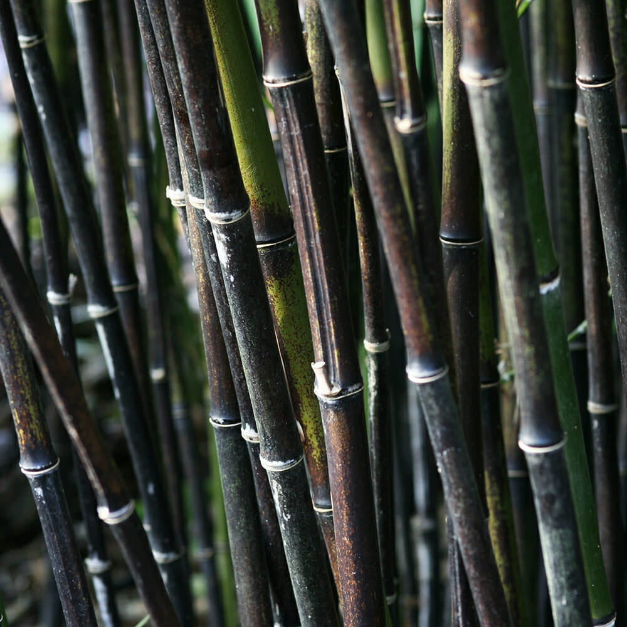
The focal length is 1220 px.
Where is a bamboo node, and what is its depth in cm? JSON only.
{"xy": [483, 79], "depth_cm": 62.1}
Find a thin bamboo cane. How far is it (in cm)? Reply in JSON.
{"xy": [375, 374], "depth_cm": 89.3}
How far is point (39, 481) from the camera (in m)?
0.844
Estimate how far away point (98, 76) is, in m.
1.059
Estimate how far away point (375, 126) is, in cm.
64.1
